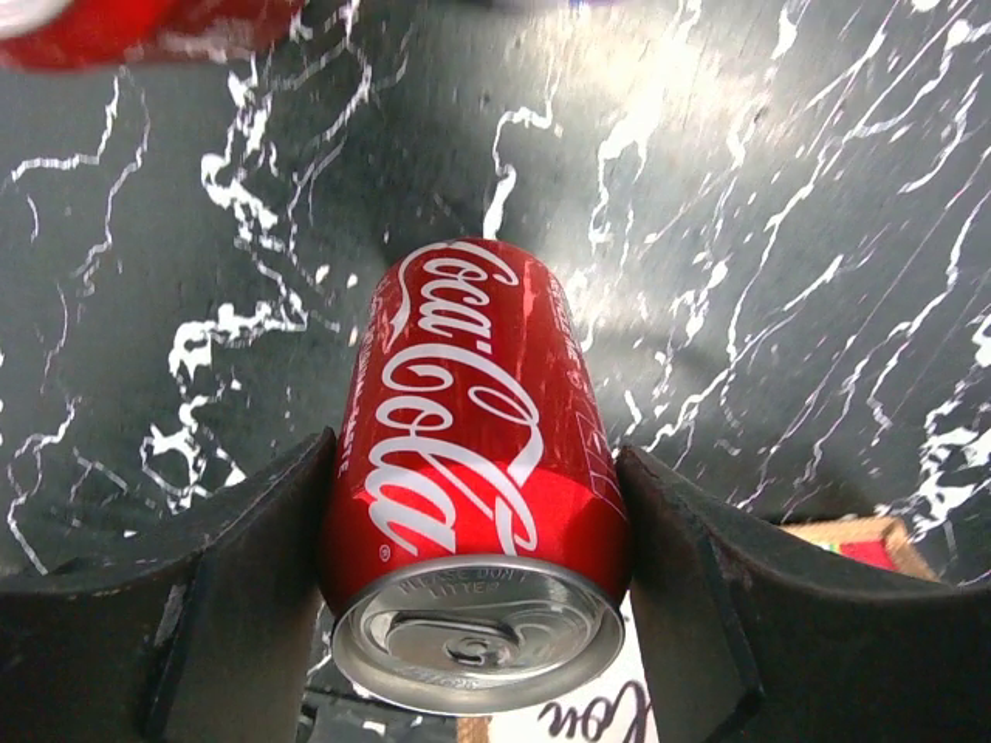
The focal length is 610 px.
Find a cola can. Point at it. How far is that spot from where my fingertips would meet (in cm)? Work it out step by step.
Where the fingertips would meet: at (477, 452), depth ≈ 14.9 cm
Cola can: at (465, 403), depth ≈ 11.5 cm
Ahead = object depth - fingertip depth = 11.5 - 14.9 = -3.4 cm
Right of the fingertips ≈ -0.2 cm
Down from the fingertips ≈ -1.4 cm
Total distance = √(ahead² + right² + down²) = √((-3.4)² + (-0.2)² + (-1.4)²) = 3.7 cm
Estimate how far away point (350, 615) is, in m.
0.101
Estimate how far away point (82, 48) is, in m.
0.104
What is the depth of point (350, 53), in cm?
19.7
